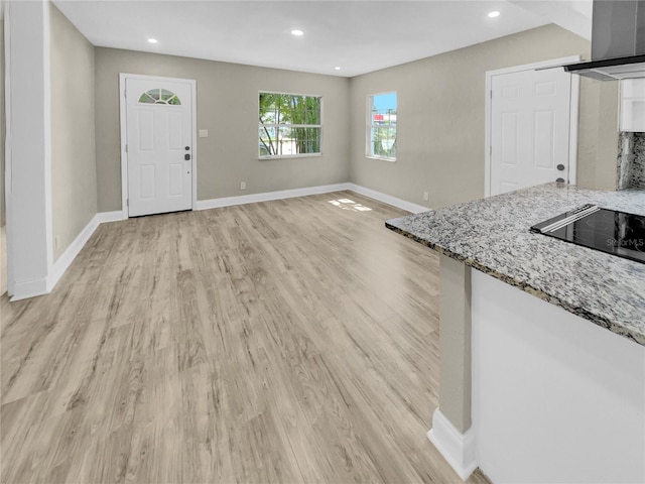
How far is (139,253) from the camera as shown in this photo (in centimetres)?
396

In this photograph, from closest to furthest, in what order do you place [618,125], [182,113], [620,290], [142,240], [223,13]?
[620,290], [618,125], [223,13], [142,240], [182,113]

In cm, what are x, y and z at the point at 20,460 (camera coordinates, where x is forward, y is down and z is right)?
(141, 87, -121)

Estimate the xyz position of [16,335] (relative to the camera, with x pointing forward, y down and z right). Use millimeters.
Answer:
(2311, 609, -1999)

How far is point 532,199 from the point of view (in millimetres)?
1837

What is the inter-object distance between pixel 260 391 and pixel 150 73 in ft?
17.3

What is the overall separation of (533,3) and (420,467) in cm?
273

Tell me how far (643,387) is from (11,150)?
12.7 ft

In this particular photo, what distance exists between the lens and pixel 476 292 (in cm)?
128

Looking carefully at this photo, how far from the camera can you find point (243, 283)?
3178 mm

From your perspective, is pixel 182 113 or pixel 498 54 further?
pixel 182 113

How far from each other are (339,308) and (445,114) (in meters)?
3.67

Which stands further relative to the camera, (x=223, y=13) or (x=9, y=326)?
(x=223, y=13)

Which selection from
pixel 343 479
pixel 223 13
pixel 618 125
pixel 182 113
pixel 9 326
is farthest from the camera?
pixel 182 113

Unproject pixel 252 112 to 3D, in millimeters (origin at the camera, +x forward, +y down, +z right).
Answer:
(6285, -2303, -1245)

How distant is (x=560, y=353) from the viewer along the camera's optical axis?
1015 millimetres

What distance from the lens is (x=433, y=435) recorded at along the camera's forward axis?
4.93 feet

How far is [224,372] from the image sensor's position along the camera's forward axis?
1981 millimetres

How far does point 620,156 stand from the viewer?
194 centimetres

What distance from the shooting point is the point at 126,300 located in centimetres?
284

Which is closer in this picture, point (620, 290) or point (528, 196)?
point (620, 290)

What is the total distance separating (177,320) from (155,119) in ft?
13.3

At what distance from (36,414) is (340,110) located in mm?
6901
